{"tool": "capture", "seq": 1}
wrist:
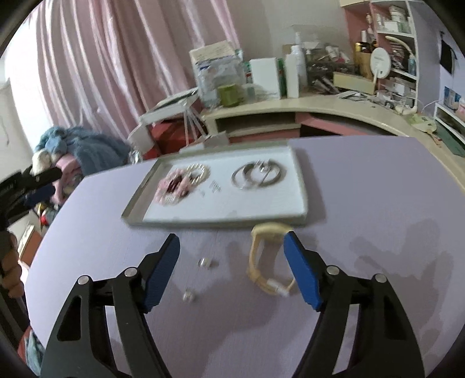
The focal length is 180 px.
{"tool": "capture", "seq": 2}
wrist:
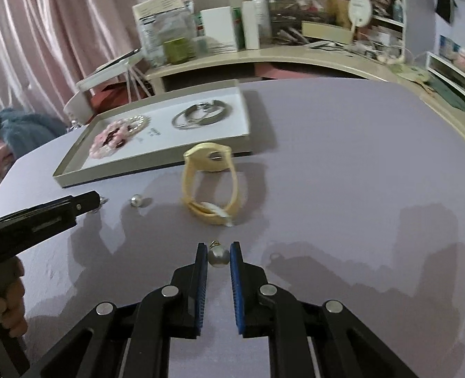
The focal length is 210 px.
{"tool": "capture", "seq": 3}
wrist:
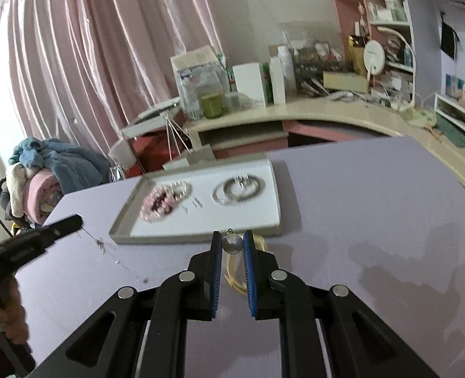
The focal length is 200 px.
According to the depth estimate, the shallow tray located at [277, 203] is 292 mm from the camera.
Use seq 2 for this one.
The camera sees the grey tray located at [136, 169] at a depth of 243 mm.
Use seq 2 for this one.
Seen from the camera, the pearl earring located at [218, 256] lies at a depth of 118 mm.
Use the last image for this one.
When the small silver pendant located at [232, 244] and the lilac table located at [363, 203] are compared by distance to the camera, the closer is the small silver pendant.
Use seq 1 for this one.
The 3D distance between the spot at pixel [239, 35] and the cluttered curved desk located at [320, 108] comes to 577 mm.
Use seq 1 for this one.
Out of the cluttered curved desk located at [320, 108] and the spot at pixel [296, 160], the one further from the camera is the cluttered curved desk located at [320, 108].
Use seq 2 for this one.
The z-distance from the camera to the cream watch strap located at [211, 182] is 219 mm.
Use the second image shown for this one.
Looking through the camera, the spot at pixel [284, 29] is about 719 mm away.
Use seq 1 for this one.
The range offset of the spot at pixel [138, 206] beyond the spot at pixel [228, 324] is 159 mm.
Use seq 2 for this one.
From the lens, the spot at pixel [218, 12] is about 556 mm away.
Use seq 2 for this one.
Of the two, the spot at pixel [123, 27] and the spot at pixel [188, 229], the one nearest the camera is the spot at pixel [188, 229].
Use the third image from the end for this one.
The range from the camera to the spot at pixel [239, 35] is 667 mm.
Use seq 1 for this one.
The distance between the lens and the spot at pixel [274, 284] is 153 mm.
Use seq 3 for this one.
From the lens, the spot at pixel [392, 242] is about 203 mm away.
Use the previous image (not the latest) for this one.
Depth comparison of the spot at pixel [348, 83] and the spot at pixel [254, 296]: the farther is the spot at pixel [348, 83].
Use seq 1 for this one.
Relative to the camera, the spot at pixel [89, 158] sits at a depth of 773 mm.
